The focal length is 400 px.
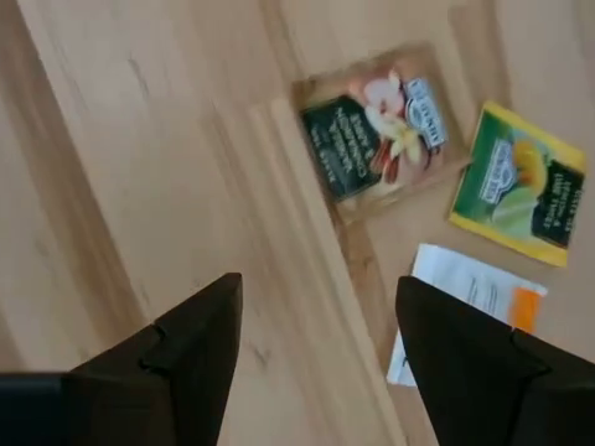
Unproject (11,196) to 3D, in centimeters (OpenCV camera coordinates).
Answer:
(-10.4, -1.0, 14.3)

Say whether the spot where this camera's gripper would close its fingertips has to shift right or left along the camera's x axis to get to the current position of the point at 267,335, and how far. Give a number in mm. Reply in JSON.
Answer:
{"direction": "left", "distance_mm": 22}

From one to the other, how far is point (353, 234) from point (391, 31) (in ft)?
0.329

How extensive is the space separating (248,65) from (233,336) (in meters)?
0.123

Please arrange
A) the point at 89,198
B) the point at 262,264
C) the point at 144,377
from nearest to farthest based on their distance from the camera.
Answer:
the point at 144,377
the point at 89,198
the point at 262,264

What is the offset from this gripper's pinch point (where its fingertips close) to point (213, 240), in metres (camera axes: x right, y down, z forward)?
(-0.043, -0.013, 0.057)

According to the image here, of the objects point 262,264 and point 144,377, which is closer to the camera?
point 144,377

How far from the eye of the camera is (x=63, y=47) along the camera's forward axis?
5.88 inches

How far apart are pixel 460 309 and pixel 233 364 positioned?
0.053m

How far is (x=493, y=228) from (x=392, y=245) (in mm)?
61

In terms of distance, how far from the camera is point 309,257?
17.9 cm

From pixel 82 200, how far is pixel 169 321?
0.100m

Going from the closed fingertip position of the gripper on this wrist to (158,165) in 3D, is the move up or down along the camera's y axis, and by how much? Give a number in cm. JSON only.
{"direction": "up", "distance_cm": 4.3}

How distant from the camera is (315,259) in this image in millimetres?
180

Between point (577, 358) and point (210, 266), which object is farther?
point (210, 266)

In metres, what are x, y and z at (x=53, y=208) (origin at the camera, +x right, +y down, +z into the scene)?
(-0.091, -0.005, 0.148)

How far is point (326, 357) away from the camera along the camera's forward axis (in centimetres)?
18.1

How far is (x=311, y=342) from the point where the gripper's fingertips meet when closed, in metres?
0.077

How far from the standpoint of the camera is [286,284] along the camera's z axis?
0.176m

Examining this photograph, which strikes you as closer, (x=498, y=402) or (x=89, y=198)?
(x=498, y=402)

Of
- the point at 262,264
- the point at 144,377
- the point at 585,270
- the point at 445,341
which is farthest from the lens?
the point at 585,270

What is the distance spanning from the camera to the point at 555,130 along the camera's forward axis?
0.227m

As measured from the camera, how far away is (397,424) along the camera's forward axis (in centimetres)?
19.2

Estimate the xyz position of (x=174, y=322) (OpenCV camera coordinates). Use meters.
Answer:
(-0.023, 0.018, 0.073)

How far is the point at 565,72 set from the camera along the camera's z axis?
0.230 meters

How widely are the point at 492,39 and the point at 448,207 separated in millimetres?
95

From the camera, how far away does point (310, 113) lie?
0.591 ft
